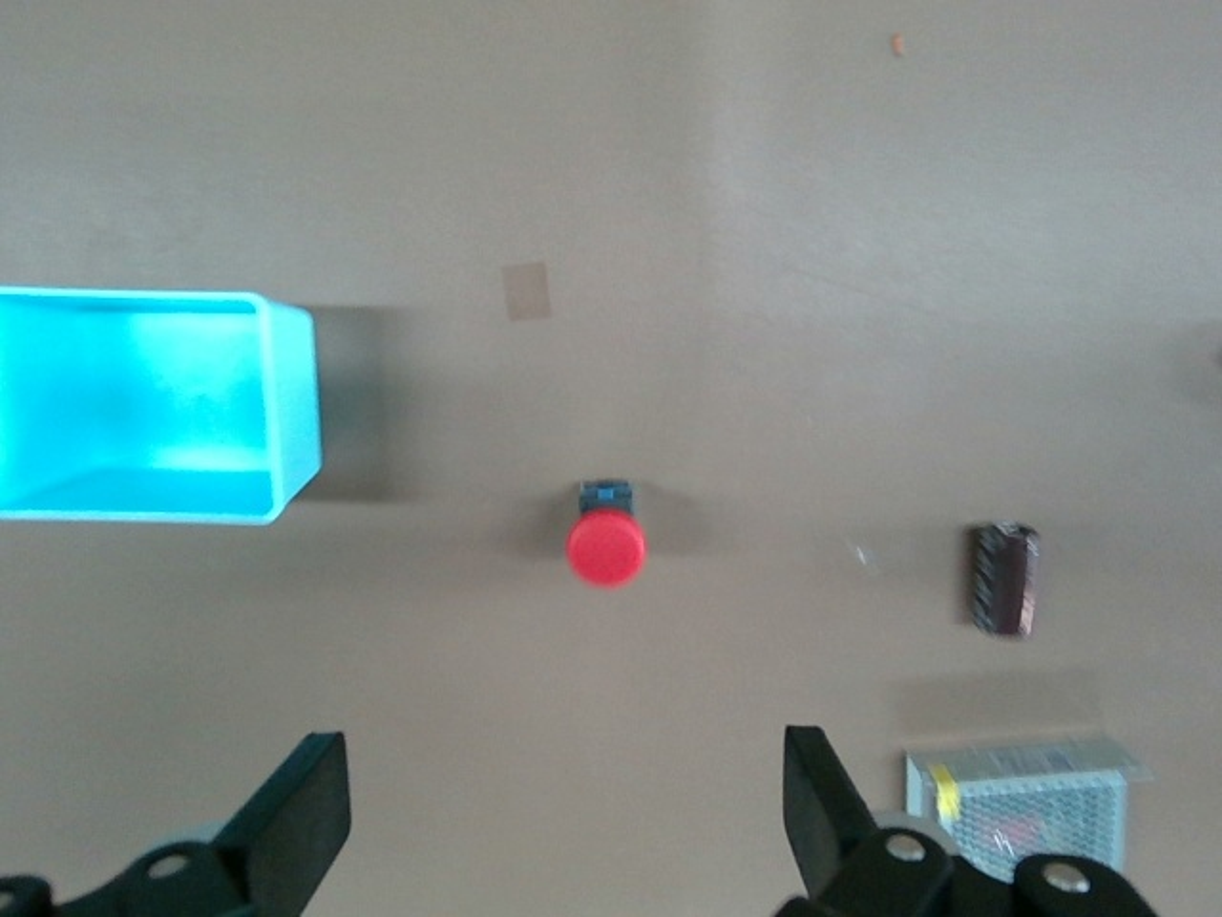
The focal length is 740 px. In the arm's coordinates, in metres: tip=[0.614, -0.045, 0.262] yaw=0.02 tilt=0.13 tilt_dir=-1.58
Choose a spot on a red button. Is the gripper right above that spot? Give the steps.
Red button: pixel (604, 539)
Where the gripper would land: (599, 482)
Offset right in the image: about 0.004 m
Offset up in the image: about -0.014 m
Image right, in the arm's axes = (cos(yaw), sin(yaw)) = (cos(0.02), sin(0.02)) = (1.000, 0.020)
Image up, in the arm's axes = (-sin(yaw), cos(yaw)) = (-0.020, 1.000)
Move = offset right * image right + offset up * image up = 0.004 * (1.000, 0.020) + (-0.014) * (-0.020, 1.000) = (0.004, -0.014) m
Goal = tip + move = (0.614, -0.045) + (0.004, -0.014) = (0.618, -0.059) m
Length of the move = sqrt(0.004^2 + (-0.014)^2) = 0.015 m
Lined up (within 0.02 m)? 0.015 < 0.02, so yes
